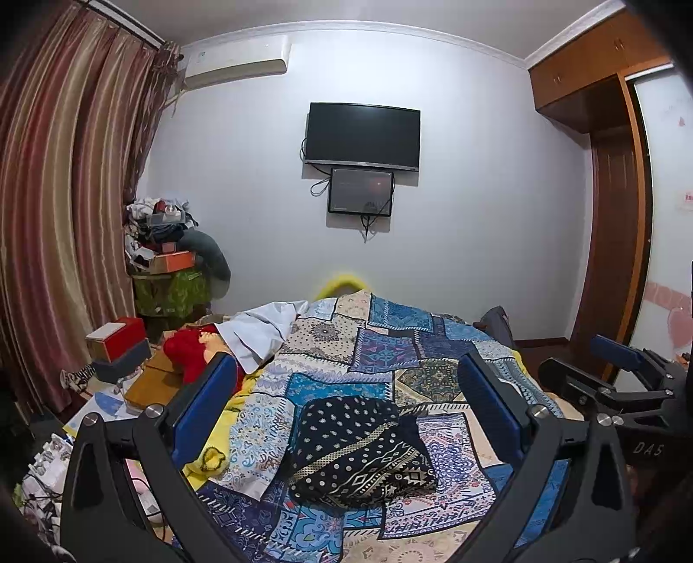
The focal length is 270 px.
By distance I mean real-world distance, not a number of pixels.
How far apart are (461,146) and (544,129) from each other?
890 mm

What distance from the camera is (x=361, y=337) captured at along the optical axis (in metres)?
0.906

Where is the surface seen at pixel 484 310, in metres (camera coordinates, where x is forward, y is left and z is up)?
(1.838, -1.053, -0.228)

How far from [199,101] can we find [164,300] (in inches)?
60.41

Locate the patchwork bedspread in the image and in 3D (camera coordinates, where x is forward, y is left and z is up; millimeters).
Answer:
[390,347], at (886, -148, -228)

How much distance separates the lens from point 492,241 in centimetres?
171.2

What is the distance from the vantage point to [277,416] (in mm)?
479

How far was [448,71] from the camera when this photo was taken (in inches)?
55.94

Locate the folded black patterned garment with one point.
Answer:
(360,451)

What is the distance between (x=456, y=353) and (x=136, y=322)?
4.225 feet

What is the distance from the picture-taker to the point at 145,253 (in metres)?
1.308

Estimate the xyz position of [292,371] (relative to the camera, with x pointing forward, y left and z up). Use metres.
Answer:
(0.683, 0.149, -0.248)

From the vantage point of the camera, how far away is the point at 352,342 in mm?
869

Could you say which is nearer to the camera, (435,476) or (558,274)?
(435,476)

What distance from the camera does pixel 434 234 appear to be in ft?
5.638

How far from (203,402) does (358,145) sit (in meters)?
1.714

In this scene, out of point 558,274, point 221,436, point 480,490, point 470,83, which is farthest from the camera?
point 558,274

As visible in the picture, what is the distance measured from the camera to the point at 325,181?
1660 millimetres

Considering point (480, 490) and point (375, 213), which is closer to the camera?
point (480, 490)
